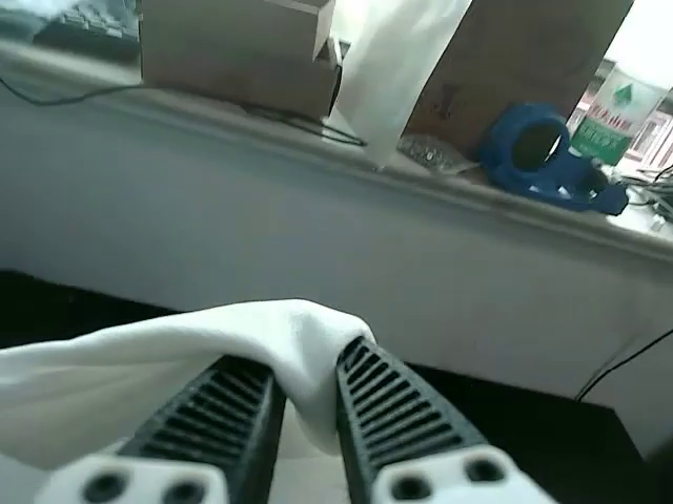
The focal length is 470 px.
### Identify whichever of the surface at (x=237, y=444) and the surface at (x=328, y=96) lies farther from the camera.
The surface at (x=328, y=96) is the more distant one.

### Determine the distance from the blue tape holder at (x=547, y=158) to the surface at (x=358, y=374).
~19.3 inches

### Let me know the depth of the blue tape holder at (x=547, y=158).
20.7 inches, roughly.

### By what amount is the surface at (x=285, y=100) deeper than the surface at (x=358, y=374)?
About 14.9 inches further away.

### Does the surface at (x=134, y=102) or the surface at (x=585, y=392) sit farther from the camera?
I'd go with the surface at (x=585, y=392).

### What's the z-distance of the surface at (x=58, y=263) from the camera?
I'd say 23.1 inches.

